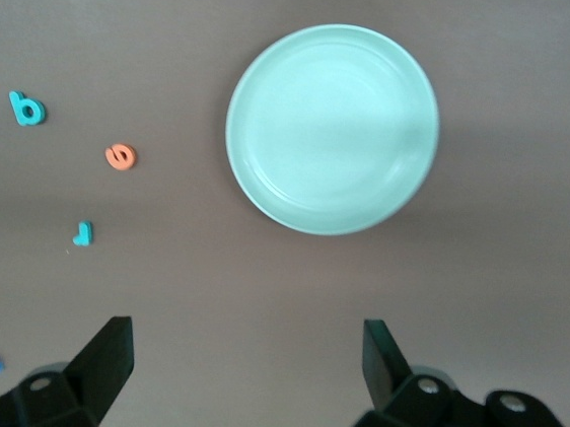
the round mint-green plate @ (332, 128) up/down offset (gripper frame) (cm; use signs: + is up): 8.9
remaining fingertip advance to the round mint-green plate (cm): 23.5
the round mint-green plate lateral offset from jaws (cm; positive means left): -6.7
